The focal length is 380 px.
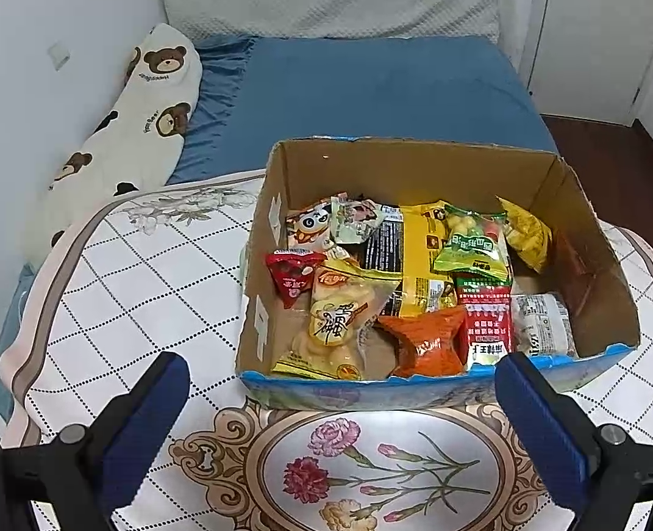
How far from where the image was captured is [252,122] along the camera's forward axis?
1.112 m

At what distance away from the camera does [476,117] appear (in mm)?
1033

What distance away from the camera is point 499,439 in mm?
307

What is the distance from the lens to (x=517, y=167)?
38.5cm

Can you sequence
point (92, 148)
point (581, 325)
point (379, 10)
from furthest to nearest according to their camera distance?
point (379, 10)
point (92, 148)
point (581, 325)

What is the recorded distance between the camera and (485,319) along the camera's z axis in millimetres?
344

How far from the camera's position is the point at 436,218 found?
0.405 metres

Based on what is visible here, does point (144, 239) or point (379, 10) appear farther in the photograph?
point (379, 10)

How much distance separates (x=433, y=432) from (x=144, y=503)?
29.4 cm

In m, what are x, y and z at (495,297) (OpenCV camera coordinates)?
(0.170, 0.034, 0.351)

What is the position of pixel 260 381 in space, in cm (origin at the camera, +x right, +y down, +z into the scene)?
(-4.5, 7.9, 24.3)

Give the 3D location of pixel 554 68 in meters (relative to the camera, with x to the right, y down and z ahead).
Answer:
(1.162, -0.991, 1.461)

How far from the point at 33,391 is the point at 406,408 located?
0.391m

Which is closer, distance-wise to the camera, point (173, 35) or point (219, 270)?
point (219, 270)

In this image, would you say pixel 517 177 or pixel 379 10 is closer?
pixel 517 177

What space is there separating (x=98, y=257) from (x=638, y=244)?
77.2cm

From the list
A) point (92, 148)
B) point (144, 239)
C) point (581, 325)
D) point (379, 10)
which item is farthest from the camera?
point (379, 10)

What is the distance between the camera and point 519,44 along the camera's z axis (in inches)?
54.80

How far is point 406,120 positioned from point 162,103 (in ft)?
2.650

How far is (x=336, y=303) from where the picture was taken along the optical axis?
0.330 meters

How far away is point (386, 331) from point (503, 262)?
0.134m

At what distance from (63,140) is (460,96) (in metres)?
1.289

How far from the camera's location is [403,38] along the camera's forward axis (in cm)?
133.0
